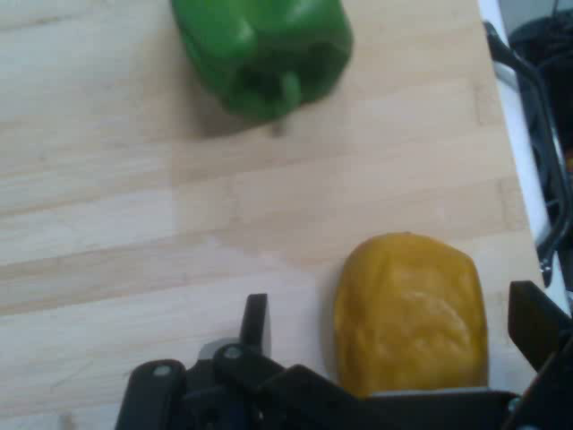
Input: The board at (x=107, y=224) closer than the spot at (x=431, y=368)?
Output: Nope
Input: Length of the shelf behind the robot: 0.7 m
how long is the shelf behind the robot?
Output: The shelf is 0.7 m long.
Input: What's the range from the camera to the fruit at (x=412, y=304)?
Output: Approximately 0.197 metres
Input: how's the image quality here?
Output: It's a bit soft and blurry, but bright enough to see everything.
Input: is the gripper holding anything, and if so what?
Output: Not clearly; a yellow-orange item is between the fingers
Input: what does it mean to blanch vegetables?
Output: Boil briefly, then chill in ice water
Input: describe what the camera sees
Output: A green bell pepper and a rounded yellow-orange fruit or vegetable sit on a light wooden surface, with black gripper fingers at the bottom edge.
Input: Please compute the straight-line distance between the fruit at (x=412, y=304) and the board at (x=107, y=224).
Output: Approximately 0.147 metres
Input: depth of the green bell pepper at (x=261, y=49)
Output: Approximately 0.205 metres
